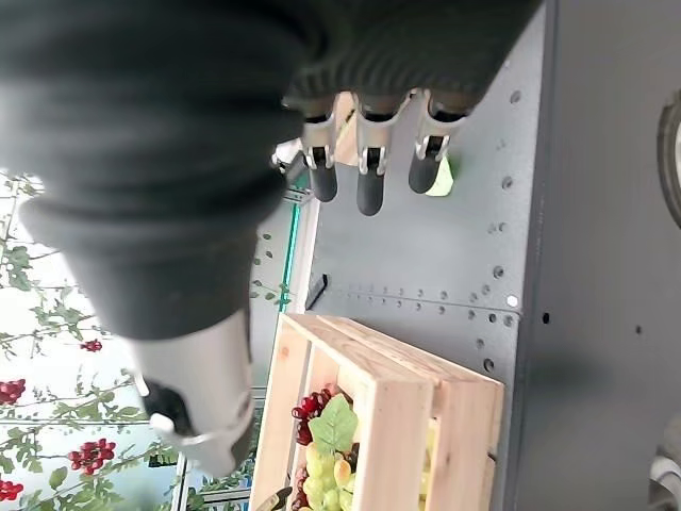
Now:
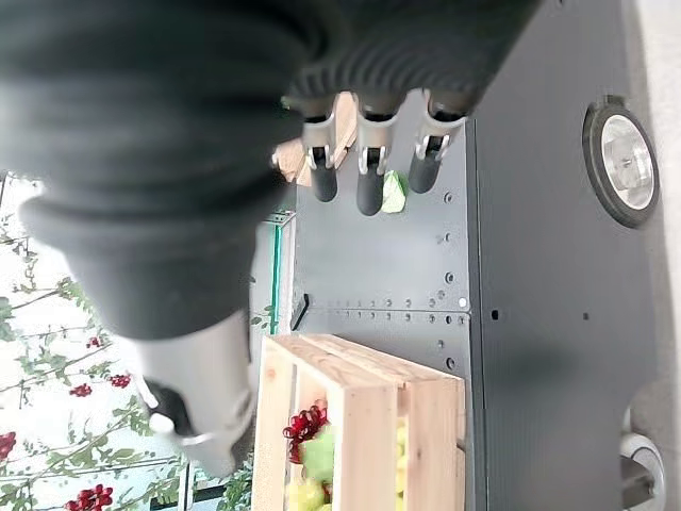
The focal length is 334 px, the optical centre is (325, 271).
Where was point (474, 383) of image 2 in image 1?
[515, 391]
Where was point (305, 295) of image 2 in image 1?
[324, 275]
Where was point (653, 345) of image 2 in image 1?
out of view
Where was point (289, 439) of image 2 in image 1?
[298, 419]
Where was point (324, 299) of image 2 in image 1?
[343, 282]
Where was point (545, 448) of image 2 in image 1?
[579, 466]
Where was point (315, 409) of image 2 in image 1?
[326, 392]
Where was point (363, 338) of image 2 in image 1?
[386, 326]
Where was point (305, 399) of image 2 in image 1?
[316, 381]
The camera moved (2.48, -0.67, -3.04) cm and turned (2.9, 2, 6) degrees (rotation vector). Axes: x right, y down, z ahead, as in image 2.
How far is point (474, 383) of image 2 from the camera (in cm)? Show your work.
Match in image 1: (515, 391)
Lens distortion: small
Corrected for the turn = (515, 391) rotated by (-2.9, -2, -6) degrees = (515, 388)
Shift in x = 515 − 474 = 41 px
Pixels from centre = 515 − 325 = 190 px
Depth = (focal length × move right − pixels from centre × move ahead) / shift = (334 × 2.48 − 190 × (-3.04)) / 41 = (828.32 − (-577.6)) / 41 = 1405.92 / 41 = 34.3 cm
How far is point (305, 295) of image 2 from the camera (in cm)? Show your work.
Match in image 1: (324, 275)
Lens distortion: small
Corrected for the turn = (324, 275) rotated by (-2.9, -2, -6) degrees = (314, 293)
Shift in x = 314 − 305 = 9 px, too small to triangulate
Depth by eye ≈ 90.1 cm
